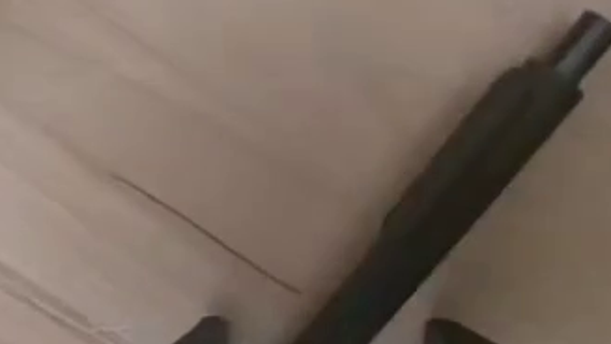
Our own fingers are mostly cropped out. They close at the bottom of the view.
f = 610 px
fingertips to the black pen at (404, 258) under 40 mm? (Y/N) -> Y.
